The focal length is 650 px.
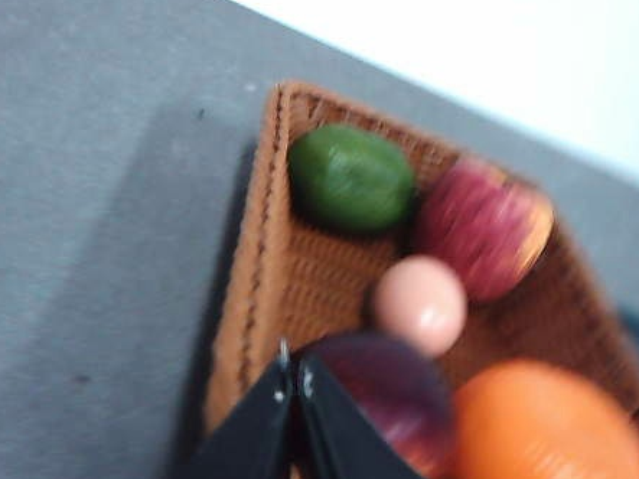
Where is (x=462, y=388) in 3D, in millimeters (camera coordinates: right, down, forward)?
(56, 58, 259)

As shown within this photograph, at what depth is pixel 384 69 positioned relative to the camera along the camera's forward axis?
703 millimetres

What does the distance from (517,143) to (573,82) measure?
0.389ft

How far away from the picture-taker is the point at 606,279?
1.701 feet

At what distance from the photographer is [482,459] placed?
232mm

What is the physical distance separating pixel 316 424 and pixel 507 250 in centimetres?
27.2

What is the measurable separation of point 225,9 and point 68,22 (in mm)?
202

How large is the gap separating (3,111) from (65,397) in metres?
0.19

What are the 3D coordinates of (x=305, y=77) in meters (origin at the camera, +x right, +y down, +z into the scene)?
(-0.013, -0.147, 0.588)

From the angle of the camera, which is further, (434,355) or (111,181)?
(111,181)

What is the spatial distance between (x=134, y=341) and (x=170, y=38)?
33.0 centimetres

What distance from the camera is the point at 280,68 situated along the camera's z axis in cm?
57.8

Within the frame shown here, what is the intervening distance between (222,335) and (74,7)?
0.39 m

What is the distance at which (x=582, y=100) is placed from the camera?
75.6 centimetres

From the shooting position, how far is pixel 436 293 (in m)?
0.30

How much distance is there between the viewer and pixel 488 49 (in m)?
0.72

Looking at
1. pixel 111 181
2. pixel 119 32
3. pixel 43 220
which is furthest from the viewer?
pixel 119 32

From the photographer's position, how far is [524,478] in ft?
0.74

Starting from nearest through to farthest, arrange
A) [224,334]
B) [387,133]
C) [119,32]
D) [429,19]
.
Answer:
[224,334] → [387,133] → [119,32] → [429,19]

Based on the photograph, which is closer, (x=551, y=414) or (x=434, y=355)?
(x=551, y=414)

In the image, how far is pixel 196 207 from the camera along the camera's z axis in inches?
14.23

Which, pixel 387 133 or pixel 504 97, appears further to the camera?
pixel 504 97

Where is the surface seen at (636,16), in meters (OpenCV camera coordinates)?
(0.335, -0.236, 0.700)
